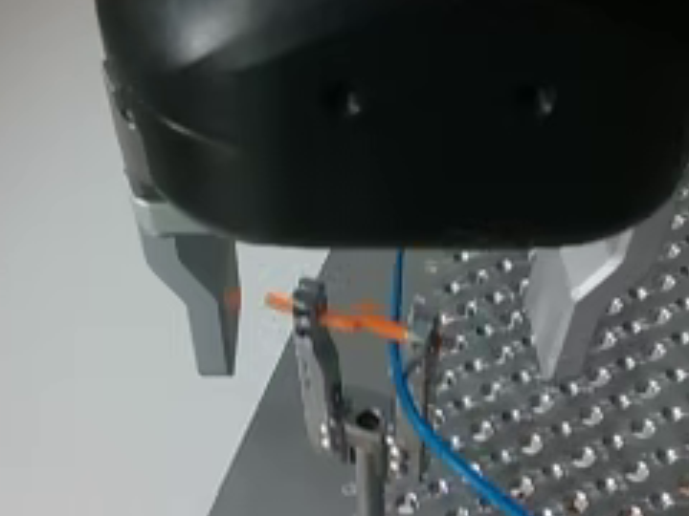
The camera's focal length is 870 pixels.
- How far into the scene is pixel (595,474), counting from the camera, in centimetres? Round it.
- The camera is 33 cm from pixel (595,474).
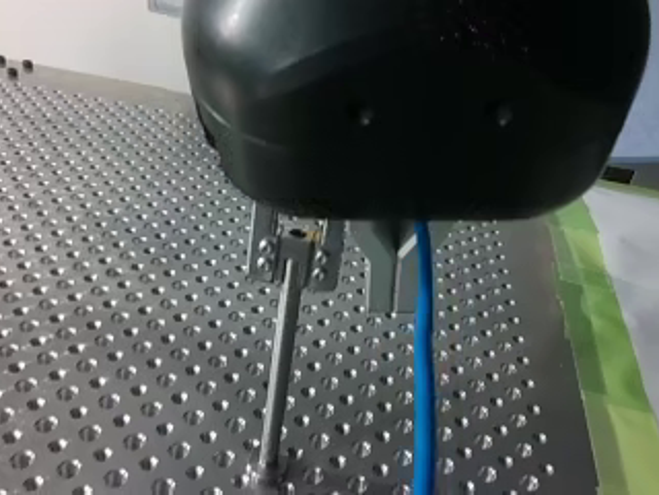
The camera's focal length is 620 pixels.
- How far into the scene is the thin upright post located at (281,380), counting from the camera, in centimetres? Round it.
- The camera is 24 cm from the thin upright post located at (281,380).
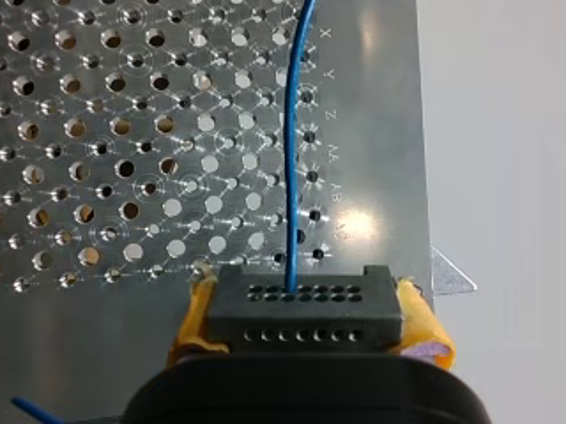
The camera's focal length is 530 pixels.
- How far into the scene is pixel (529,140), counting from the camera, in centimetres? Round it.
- The camera is 31 cm from pixel (529,140).
